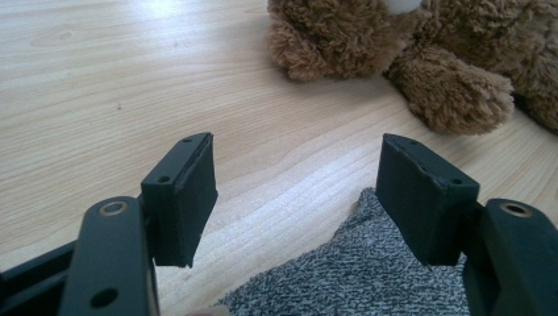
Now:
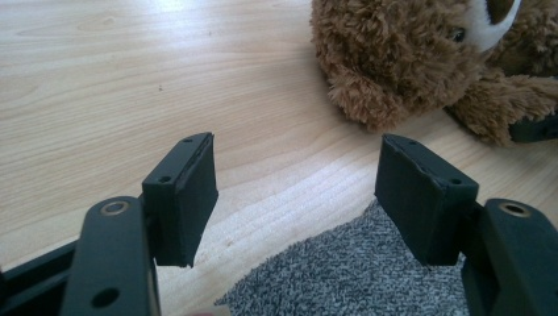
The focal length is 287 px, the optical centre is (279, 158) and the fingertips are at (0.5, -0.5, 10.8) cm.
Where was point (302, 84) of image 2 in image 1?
[272, 96]
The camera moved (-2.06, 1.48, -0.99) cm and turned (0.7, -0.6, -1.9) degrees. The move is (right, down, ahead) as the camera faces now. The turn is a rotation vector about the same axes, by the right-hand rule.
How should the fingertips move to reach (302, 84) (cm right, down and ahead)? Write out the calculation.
Match in image 1: (272, 96)
Lens distortion: small
Corrected for the turn = (272, 96) rotated by (-0.7, 0.6, 1.9) degrees = (277, 100)
Shift in x = 277 - 302 = -25 px
Pixels from centre = 277 - 279 = -2 px
Depth = (focal length * move right - pixels from centre * move ahead) / shift = (287 * (-2.06) - (-2) * (-0.99)) / (-25) = (-591.22 - 1.98) / (-25) = -593.2 / (-25) = 23.7 cm
Right of the camera = (x - centre x) * depth / focal length = (302 - 279) * 23.7 / 287 = 1.9 cm
Down from the camera = (y - centre y) * depth / focal length = (84 - 158) * 23.7 / 287 = -6.1 cm
From the fingertips = (right, down, depth) - fingertips = (1.9, -6.1, 23.7) - (0.5, -0.5, 10.8) = (1.4, -5.6, 12.9) cm
Between the fingers? no
